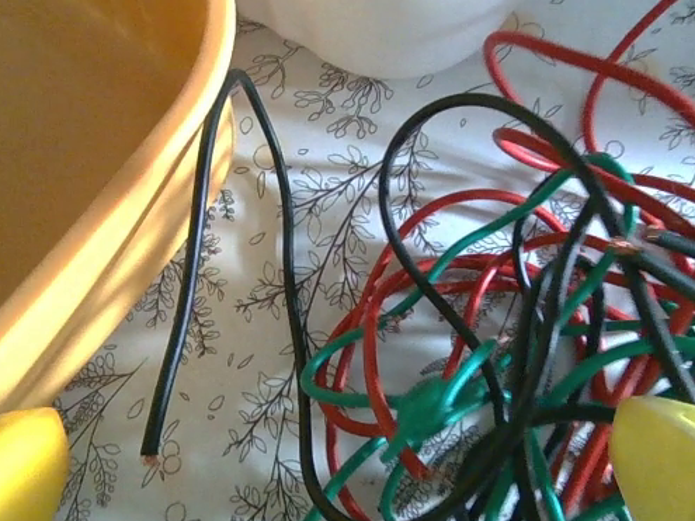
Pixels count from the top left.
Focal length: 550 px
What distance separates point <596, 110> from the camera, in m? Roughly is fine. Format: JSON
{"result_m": 0.18}
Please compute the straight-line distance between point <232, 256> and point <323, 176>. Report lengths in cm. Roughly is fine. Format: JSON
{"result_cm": 4}
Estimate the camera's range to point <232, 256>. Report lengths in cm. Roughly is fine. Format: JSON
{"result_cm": 17}
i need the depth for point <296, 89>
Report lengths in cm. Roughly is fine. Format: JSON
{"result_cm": 18}
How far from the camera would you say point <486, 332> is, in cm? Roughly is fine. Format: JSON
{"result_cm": 16}
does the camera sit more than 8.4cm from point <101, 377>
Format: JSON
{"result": true}
